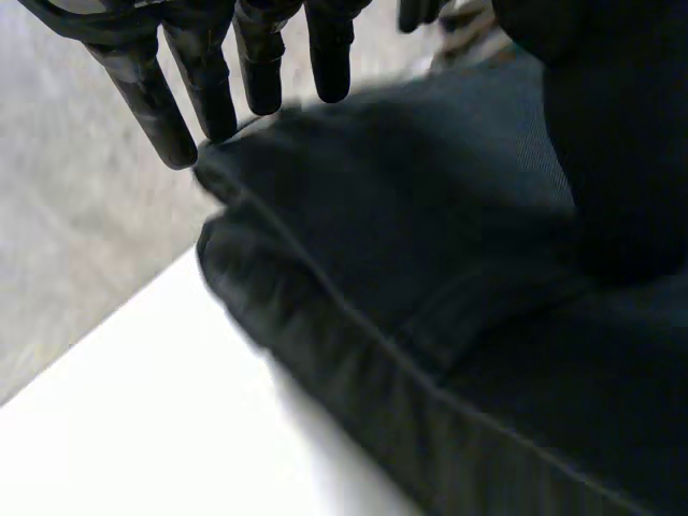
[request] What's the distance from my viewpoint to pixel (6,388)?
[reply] 0.49 m
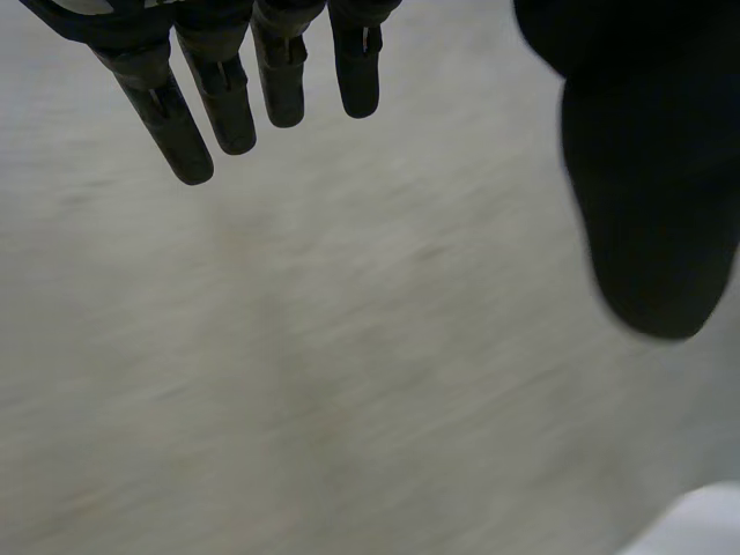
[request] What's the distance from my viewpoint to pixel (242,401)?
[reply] 0.59 m
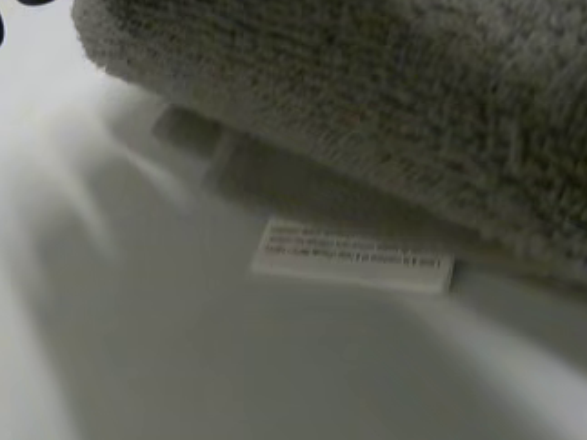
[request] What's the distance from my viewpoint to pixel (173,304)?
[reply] 0.21 m
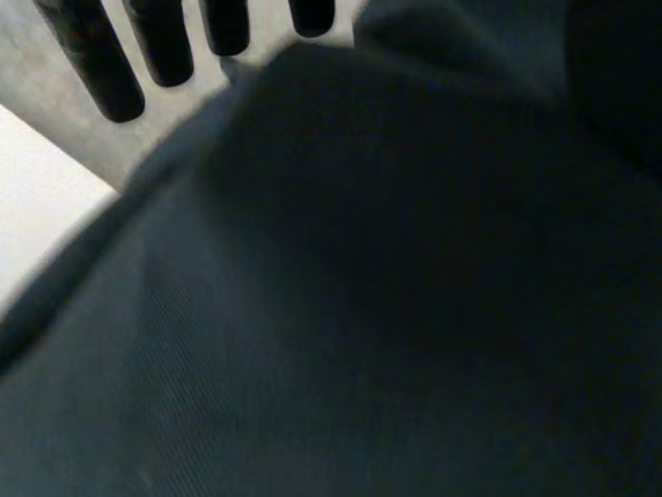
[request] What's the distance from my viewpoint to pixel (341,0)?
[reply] 0.47 m
